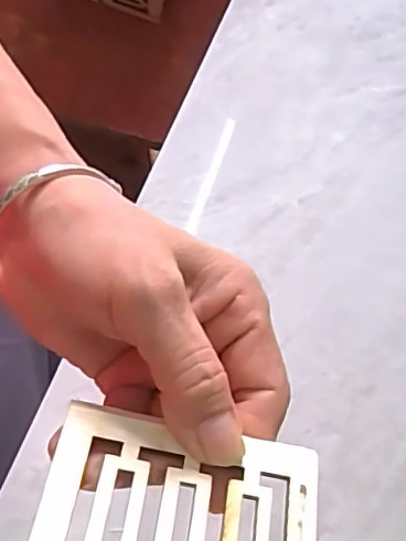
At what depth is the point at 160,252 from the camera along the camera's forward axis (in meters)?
0.196

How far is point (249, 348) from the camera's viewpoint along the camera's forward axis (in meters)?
0.210

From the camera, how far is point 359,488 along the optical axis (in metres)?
0.318

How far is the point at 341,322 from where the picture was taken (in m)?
0.348

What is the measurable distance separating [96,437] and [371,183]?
0.843 ft

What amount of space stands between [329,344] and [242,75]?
18.4 centimetres

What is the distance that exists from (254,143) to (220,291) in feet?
0.655

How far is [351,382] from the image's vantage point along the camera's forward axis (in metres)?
0.337

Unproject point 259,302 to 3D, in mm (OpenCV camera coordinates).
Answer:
(20, 12, 215)

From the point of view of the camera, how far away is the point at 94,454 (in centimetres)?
18.6

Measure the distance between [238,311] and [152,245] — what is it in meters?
0.038

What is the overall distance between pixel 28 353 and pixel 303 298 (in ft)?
0.564

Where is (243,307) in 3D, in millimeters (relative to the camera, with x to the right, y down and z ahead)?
(14, 13, 212)

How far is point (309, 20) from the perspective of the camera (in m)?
0.423

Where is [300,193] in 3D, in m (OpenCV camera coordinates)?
(0.059, -0.045, 0.375)

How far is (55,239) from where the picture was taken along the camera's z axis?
0.660 feet

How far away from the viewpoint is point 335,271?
1.181ft

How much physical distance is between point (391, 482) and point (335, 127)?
0.213 metres
